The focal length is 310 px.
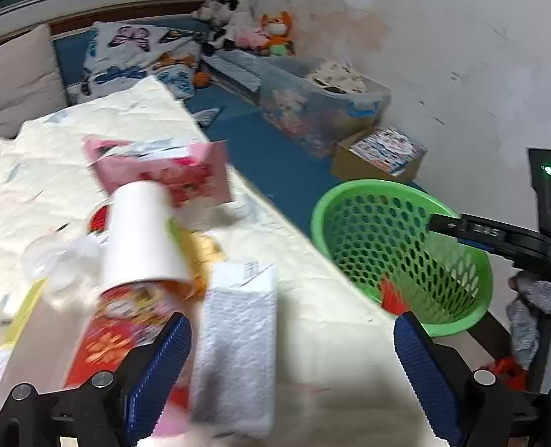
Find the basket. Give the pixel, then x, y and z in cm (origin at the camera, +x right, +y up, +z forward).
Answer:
[393,193], at (19.0, 5.0, 48.0)

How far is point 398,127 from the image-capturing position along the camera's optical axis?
1026mm

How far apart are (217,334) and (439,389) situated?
0.12m

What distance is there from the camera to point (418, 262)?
0.51m

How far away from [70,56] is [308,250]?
1.56 meters

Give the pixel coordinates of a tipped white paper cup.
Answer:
(142, 240)

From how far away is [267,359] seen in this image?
153mm

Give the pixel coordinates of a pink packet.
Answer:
(169, 174)

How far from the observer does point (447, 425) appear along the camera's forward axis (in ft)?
0.20

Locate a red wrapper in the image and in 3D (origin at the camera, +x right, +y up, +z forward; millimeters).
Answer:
[114, 335], at (-87, -59, 144)

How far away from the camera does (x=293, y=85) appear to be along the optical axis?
966 millimetres

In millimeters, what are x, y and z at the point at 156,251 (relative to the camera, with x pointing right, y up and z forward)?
(-79, -18, 197)

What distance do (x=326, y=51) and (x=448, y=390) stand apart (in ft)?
4.41

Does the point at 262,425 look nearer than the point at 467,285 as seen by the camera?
Yes

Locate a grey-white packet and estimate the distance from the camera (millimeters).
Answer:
(235, 345), 157 millimeters

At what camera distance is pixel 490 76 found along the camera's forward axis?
0.68 meters

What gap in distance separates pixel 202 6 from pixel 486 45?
1.44 m

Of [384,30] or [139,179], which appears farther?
[384,30]

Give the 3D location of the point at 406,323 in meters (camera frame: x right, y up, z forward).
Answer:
(0.047, -0.035, 0.100)

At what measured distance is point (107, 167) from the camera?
9.30 inches

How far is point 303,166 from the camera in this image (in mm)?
977

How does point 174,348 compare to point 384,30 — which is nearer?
point 174,348
